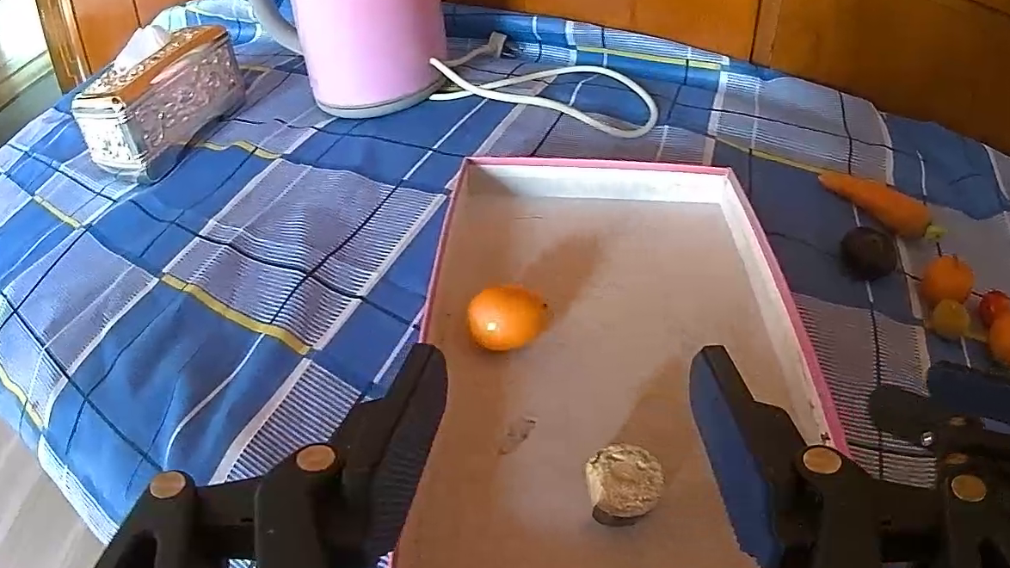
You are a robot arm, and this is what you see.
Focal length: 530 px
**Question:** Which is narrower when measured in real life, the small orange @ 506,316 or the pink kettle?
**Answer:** the small orange

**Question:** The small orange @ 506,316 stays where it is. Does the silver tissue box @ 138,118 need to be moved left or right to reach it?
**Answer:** right

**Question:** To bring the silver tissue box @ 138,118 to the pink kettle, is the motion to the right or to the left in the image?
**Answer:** right

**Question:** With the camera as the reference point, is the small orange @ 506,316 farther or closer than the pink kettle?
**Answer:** closer

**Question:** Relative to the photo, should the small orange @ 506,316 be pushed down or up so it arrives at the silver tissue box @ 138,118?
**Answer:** up

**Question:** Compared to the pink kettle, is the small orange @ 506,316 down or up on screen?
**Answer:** down

